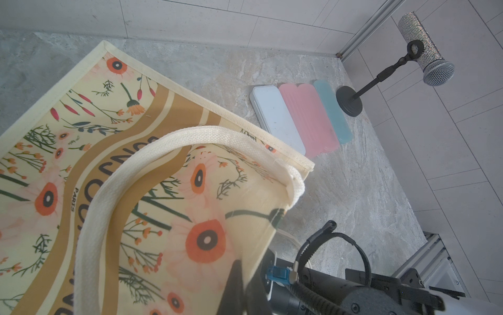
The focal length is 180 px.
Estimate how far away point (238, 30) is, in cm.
48.7
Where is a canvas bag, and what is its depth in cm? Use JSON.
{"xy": [65, 159], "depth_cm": 21.3}
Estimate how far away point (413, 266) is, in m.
0.515
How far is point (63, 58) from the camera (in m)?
0.328
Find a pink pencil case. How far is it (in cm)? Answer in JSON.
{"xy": [304, 105], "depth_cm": 53.3}
